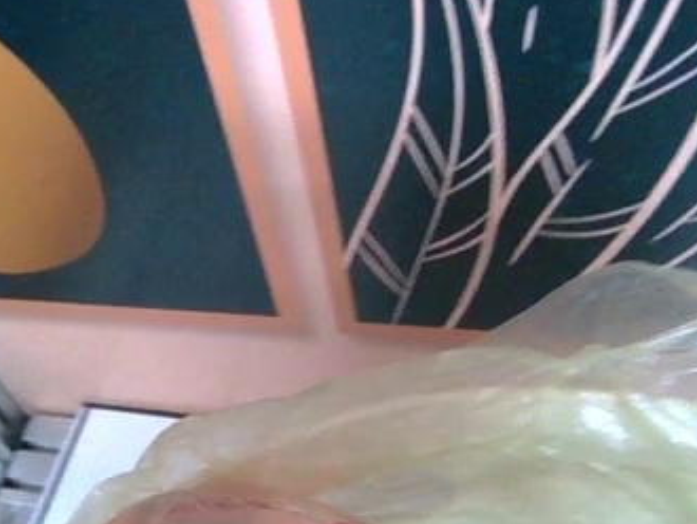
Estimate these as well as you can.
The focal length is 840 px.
is the camera less than 30 centimetres away from the spot at <311, 436>
(yes/no) Answer: yes
What's the straight distance from the spot at <311, 436> over to the spot at <191, 516> in centimetres? Answer: 3.2
Depth check: which is nearer the camera, the spot at <51, 151> or the spot at <657, 106>? Answer: spot at <657, 106>
